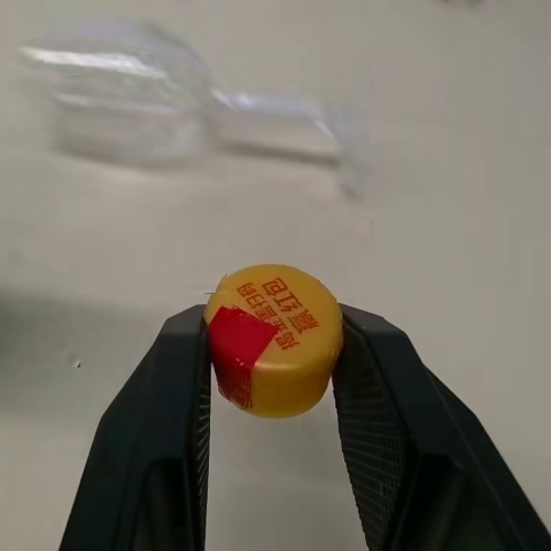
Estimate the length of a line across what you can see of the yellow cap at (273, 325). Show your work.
Actual span ≈ 3.0 cm
Endpoints: (273, 265), (273, 416)
Span in the image = 416 − 265 = 151 px
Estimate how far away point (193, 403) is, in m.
0.065
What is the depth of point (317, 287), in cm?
9.1
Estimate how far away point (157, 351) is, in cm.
7.4
